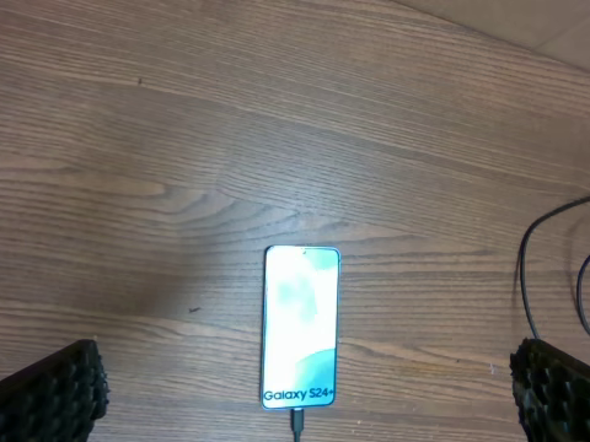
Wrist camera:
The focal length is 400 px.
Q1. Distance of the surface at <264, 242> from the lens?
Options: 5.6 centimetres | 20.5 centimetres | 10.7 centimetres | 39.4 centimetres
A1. 39.4 centimetres

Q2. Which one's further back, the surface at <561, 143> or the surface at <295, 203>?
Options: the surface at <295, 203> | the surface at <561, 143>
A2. the surface at <561, 143>

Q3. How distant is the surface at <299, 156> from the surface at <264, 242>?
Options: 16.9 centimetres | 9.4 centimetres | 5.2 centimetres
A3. 9.4 centimetres

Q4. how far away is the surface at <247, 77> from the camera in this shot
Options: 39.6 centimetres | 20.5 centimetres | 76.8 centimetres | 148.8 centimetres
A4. 39.6 centimetres

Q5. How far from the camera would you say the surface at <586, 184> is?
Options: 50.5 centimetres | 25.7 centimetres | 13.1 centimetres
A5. 50.5 centimetres

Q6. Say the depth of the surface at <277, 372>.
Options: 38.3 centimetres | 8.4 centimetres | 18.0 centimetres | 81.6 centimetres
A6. 38.3 centimetres

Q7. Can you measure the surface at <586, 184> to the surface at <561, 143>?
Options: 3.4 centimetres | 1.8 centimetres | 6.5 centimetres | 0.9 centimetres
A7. 6.5 centimetres

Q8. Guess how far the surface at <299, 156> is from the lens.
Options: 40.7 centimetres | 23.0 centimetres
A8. 40.7 centimetres

